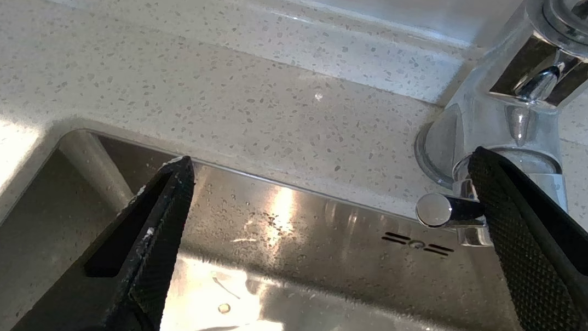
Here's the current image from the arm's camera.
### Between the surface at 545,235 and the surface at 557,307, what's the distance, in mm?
The distance of the surface at 545,235 from the surface at 557,307 is about 16 mm.

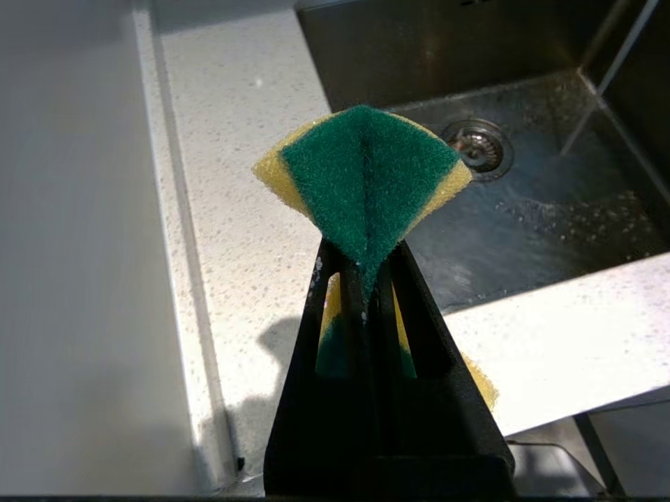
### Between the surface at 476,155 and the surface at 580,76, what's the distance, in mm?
The distance of the surface at 476,155 from the surface at 580,76 is about 246 mm.

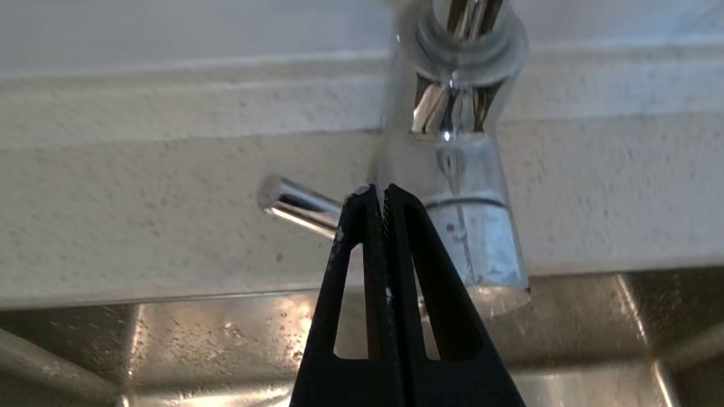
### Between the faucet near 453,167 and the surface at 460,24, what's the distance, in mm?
The distance of the faucet near 453,167 from the surface at 460,24 is about 48 mm.

